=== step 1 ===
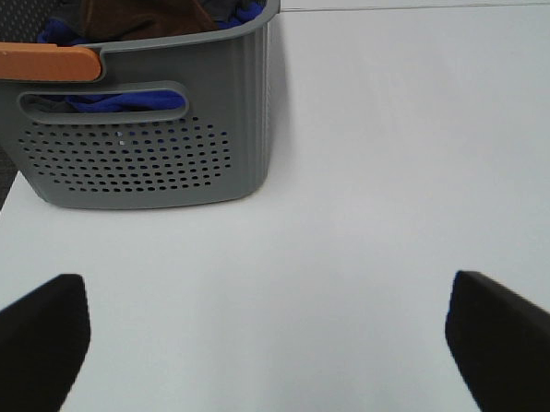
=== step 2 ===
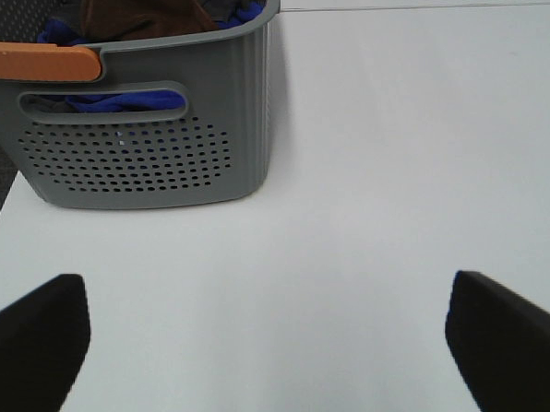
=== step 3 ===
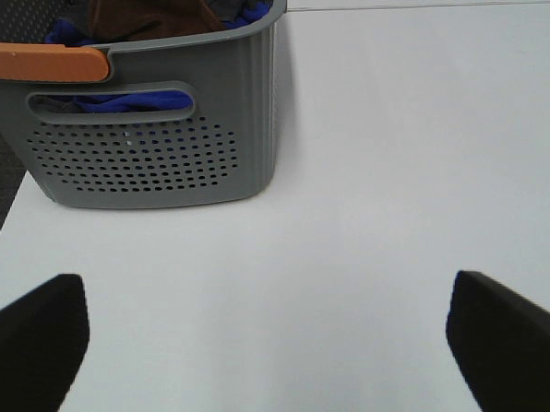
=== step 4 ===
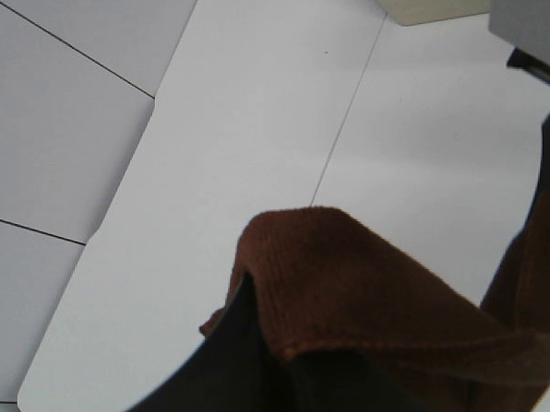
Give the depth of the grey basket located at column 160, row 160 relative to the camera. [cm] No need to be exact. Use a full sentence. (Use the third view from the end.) From the look of it, the grey basket located at column 160, row 160 is 38cm from the camera.
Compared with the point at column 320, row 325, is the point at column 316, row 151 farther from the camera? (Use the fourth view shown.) Yes
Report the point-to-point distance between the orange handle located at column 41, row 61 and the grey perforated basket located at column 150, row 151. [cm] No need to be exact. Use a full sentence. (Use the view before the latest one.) The vector from the orange handle located at column 41, row 61 to the grey perforated basket located at column 150, row 151 has a length of 11cm.
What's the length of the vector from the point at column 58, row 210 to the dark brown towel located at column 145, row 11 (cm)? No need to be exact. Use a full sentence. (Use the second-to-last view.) The distance separating the point at column 58, row 210 and the dark brown towel located at column 145, row 11 is roughly 23cm.
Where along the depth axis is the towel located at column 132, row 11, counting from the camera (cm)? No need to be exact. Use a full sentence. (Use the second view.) The distance from the camera to the towel located at column 132, row 11 comes out to 47cm.
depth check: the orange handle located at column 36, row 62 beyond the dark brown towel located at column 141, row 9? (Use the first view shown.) No
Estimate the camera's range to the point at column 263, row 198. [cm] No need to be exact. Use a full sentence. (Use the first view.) The distance from the camera to the point at column 263, row 198 comes out to 46cm.
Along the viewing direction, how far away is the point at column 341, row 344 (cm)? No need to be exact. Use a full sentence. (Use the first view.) Relative to the camera, the point at column 341, row 344 sits at a depth of 37cm.
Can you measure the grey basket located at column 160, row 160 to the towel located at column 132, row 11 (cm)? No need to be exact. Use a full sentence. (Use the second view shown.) The towel located at column 132, row 11 lies at a distance from the grey basket located at column 160, row 160 of about 19cm.
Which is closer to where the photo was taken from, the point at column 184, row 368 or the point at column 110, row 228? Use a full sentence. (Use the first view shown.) Measured from the camera, the closer of the point at column 184, row 368 and the point at column 110, row 228 is the point at column 184, row 368.
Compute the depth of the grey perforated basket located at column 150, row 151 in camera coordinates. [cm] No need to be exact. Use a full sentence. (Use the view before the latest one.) Seen from the camera, the grey perforated basket located at column 150, row 151 lies at a depth of 37cm.
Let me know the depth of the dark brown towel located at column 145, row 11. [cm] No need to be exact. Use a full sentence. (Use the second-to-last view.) Looking through the camera, the dark brown towel located at column 145, row 11 is about 47cm away.
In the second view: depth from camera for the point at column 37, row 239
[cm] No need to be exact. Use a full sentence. The estimated depth of the point at column 37, row 239 from the camera is 43cm.
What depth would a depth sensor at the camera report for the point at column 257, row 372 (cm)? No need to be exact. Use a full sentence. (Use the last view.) Looking through the camera, the point at column 257, row 372 is about 7cm away.
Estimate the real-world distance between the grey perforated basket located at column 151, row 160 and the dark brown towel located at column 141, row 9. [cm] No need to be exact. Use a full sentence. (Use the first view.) The 3D distance between the grey perforated basket located at column 151, row 160 and the dark brown towel located at column 141, row 9 comes to 19cm.
